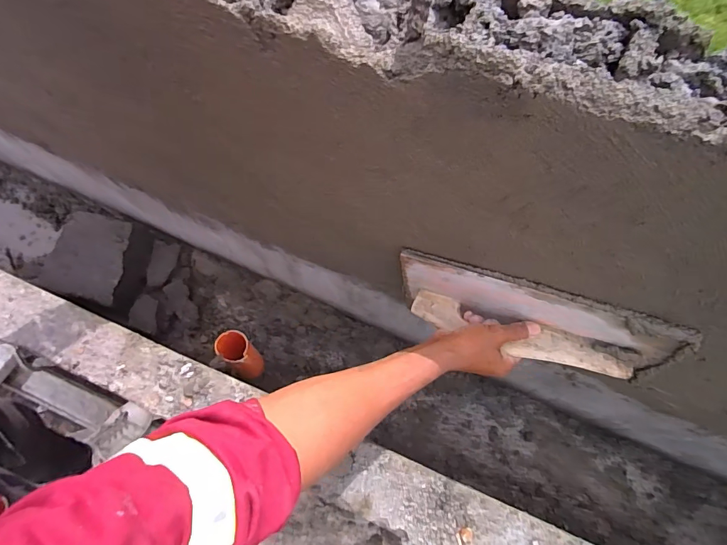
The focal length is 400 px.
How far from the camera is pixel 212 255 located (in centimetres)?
92.0

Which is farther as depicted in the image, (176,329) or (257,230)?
(176,329)

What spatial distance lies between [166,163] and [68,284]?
1.385 feet

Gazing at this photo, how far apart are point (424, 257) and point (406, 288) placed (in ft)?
0.33

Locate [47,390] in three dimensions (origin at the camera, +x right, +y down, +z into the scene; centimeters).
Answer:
(-94.9, 35.4, 121.4)

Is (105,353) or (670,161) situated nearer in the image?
(670,161)

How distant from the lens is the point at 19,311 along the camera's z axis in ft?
1.98

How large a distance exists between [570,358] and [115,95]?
650mm

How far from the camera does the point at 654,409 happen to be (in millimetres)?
613

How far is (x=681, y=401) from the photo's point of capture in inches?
22.20

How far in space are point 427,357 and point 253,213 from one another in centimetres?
35.1

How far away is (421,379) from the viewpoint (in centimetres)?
44.2

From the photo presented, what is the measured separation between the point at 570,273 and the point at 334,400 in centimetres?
27.8

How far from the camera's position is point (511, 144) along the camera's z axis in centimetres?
32.1

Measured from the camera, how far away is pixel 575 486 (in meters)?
0.79

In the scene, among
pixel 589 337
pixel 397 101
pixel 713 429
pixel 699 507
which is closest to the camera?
pixel 397 101

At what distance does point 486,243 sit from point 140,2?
0.40m

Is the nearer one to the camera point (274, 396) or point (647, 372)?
point (274, 396)

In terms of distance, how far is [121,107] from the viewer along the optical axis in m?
0.52

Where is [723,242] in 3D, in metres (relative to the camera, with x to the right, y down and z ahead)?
(0.278, -0.023, 0.312)

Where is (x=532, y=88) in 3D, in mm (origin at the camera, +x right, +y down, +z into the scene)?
(116, -126, 277)

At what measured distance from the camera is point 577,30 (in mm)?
300

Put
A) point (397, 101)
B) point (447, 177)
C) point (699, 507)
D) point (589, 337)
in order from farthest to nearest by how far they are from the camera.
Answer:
point (699, 507) → point (589, 337) → point (447, 177) → point (397, 101)
